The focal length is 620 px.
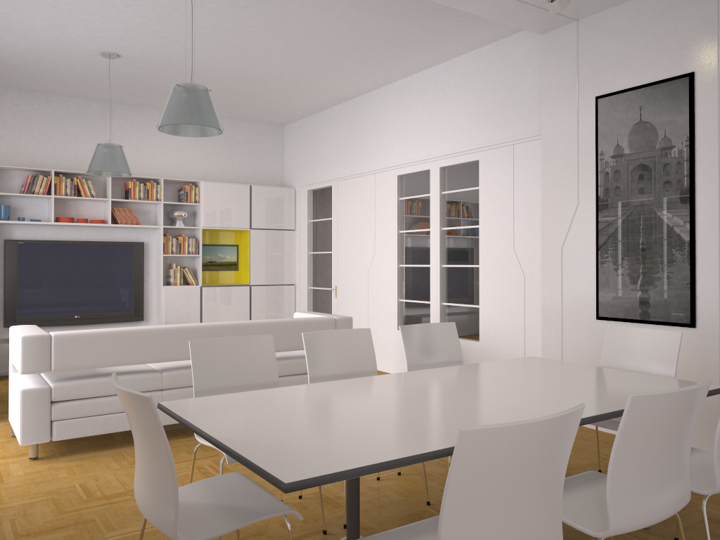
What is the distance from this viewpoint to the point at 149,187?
839cm

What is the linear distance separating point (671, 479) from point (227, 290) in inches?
292

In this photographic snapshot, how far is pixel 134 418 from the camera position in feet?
6.63

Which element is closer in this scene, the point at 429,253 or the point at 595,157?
the point at 595,157

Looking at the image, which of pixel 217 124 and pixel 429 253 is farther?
pixel 429 253

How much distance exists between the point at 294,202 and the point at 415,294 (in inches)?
123

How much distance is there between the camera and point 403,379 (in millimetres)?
3241

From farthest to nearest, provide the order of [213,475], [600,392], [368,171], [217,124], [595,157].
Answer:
[368,171], [595,157], [217,124], [213,475], [600,392]

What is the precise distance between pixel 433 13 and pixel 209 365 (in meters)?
3.74

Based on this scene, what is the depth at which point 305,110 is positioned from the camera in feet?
29.0

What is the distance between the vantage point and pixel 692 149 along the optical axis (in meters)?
4.34

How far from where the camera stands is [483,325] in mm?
6234

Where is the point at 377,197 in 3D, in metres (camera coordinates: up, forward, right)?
(0.74, 7.75, 0.22)

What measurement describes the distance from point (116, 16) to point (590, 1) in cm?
398

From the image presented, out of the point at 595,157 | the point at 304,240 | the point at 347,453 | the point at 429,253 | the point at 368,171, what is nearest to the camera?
the point at 347,453

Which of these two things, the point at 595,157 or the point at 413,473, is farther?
the point at 595,157

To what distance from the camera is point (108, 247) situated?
324 inches

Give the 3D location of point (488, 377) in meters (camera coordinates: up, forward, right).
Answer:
(-0.64, 3.28, 0.68)

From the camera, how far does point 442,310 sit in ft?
22.3

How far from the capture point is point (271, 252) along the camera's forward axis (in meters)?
9.30

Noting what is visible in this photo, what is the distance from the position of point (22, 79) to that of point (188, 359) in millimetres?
4757

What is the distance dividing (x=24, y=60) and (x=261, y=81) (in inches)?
99.9

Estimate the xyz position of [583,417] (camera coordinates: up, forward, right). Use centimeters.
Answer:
(-63, 244, 87)
